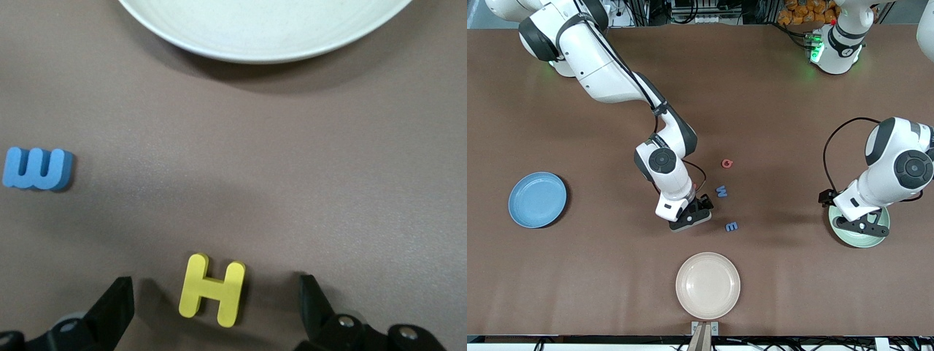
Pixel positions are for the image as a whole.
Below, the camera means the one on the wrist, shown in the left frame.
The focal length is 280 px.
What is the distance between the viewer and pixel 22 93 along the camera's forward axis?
182mm

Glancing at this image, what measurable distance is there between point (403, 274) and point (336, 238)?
0.122 feet

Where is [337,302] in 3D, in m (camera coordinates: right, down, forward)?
(0.053, 0.065, 0.145)

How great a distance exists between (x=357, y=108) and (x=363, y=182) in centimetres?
4.2

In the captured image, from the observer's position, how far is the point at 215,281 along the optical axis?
146mm

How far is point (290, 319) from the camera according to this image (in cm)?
14.6

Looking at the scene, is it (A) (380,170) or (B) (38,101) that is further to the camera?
(B) (38,101)

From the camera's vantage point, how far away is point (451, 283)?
141 mm

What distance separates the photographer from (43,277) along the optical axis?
0.162 metres

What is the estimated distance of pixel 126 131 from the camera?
17.1 centimetres

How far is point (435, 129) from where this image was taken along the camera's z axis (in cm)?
15.4

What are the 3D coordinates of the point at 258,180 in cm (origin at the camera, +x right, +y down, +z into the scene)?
(1.3, 0.2, 15.9)

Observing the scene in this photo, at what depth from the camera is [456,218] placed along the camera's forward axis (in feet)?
0.479

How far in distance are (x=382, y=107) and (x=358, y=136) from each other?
2.2cm

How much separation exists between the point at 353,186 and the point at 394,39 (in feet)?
0.297

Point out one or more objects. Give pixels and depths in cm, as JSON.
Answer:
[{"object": "cream-white plate", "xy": [269, 29], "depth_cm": 16.7}]

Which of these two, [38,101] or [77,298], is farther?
[38,101]
